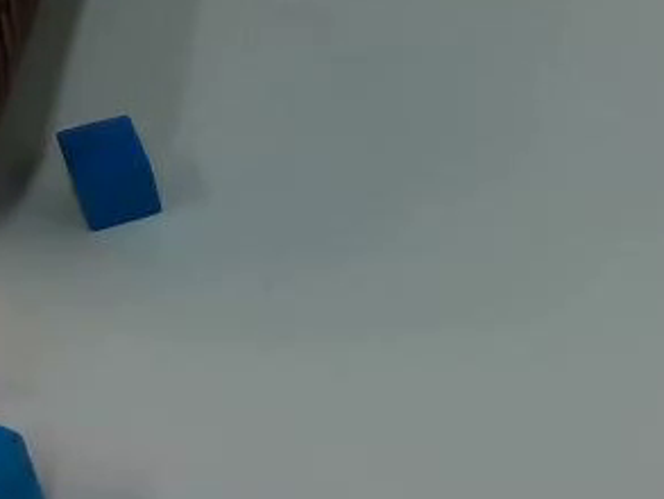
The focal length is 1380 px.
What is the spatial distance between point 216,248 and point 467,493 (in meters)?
0.145

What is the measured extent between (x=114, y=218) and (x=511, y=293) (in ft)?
0.510

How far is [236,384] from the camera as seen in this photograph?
48.5 centimetres

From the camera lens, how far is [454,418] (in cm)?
47.0

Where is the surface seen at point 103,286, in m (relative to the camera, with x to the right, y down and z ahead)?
(-0.085, 0.014, 0.519)

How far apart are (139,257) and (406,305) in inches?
4.09

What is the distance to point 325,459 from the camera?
1.510 ft

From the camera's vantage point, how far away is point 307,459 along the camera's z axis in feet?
1.512

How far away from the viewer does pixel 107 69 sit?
1.982ft

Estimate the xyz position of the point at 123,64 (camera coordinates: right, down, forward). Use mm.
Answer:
(-89, -79, 606)

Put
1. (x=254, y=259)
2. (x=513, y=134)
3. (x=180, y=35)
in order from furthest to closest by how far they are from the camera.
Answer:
(x=180, y=35) > (x=513, y=134) > (x=254, y=259)

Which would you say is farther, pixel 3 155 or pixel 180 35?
pixel 180 35

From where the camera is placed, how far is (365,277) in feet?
1.694

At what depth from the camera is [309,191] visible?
0.549 metres

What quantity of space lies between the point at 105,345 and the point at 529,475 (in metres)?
0.159

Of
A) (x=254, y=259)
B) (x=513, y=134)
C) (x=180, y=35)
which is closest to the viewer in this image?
(x=254, y=259)

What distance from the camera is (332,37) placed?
0.615 metres

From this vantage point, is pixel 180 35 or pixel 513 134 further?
pixel 180 35

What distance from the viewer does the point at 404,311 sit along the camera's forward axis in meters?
0.504

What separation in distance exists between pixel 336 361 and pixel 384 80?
154 millimetres

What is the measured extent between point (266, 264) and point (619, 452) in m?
0.152

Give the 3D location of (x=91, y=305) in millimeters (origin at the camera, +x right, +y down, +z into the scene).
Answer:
(-88, 21, 513)
